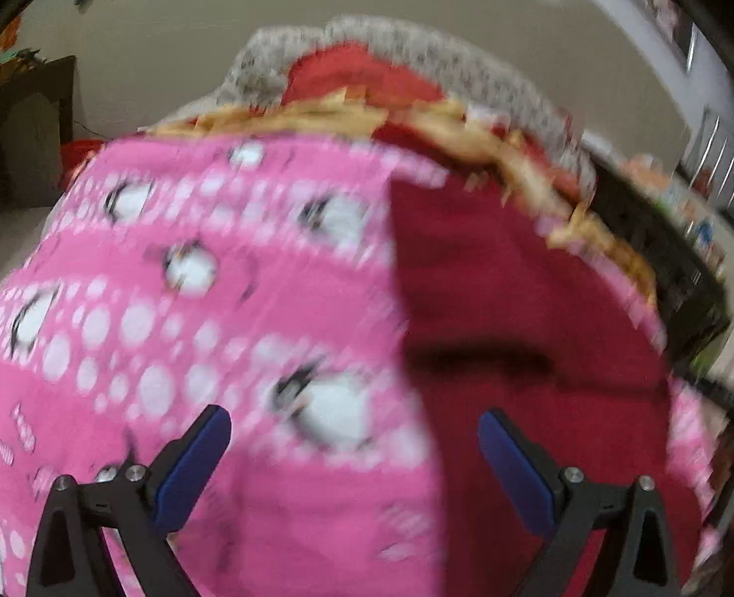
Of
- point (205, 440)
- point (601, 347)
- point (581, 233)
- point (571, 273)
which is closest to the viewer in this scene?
point (205, 440)

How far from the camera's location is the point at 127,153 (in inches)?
7.94

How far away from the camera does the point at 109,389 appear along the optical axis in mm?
96

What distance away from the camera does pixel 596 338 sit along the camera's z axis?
226 millimetres

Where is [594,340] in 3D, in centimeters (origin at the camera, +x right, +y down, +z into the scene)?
(21.5, 3.4, 22.4)

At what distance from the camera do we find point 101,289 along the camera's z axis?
116 millimetres

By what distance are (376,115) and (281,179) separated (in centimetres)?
22.9

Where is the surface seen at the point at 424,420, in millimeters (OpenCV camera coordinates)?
(33, 68, 157)

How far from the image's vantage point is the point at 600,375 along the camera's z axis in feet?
0.66

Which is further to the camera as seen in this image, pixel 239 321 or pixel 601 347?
pixel 601 347

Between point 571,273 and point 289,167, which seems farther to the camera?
point 571,273

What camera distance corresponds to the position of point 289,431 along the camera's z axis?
0.13m

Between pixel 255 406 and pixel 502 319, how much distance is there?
15.1 cm

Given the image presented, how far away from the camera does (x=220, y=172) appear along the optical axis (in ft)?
0.70

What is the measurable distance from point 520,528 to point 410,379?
0.11 m

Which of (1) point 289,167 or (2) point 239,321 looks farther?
(1) point 289,167

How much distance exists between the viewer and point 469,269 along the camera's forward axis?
193 millimetres

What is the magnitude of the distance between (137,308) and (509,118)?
3.445ft

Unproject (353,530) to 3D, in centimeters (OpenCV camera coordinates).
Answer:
(-0.5, 10.3, 10.6)

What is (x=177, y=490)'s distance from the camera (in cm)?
5.9

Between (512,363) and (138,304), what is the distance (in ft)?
0.73

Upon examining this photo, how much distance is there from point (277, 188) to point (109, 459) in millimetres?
212

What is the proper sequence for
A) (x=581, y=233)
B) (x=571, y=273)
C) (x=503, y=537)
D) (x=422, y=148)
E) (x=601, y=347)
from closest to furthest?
(x=503, y=537) < (x=601, y=347) < (x=571, y=273) < (x=422, y=148) < (x=581, y=233)
